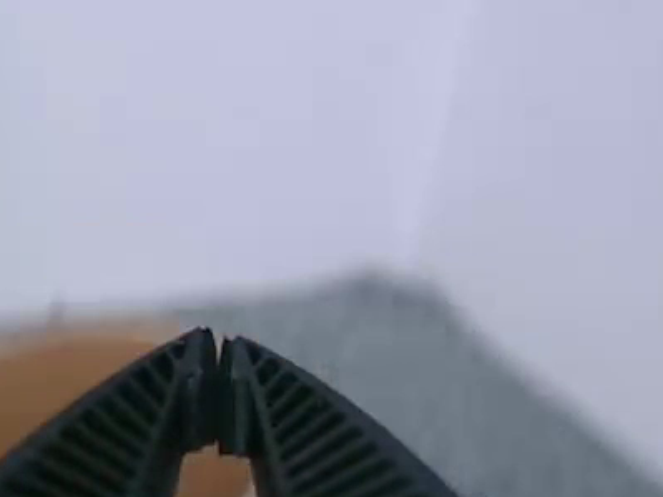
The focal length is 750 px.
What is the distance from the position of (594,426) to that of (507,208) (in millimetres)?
181

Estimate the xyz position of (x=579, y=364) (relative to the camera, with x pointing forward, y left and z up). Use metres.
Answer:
(0.562, -0.177, -0.083)

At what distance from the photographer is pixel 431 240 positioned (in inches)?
27.00

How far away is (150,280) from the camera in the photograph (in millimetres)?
544

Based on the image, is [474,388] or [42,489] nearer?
[42,489]

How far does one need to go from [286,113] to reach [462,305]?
0.207 metres

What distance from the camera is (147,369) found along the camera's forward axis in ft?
0.384

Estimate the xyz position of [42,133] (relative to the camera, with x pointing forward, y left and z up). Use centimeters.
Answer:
(46.4, 18.4, 7.3)

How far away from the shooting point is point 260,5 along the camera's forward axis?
0.509 metres

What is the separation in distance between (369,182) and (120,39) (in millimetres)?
258

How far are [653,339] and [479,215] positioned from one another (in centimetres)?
17.3

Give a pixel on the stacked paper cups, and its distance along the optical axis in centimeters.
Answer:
(7,403), 16.3 centimeters

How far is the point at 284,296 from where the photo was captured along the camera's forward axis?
565 mm

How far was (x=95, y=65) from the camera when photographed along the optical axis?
462mm

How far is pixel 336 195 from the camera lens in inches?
24.82

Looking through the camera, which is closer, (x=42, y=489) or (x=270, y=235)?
(x=42, y=489)

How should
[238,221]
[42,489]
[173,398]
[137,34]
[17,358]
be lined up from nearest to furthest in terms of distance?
[42,489] < [173,398] < [17,358] < [137,34] < [238,221]

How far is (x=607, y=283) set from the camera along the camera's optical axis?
54.0 centimetres
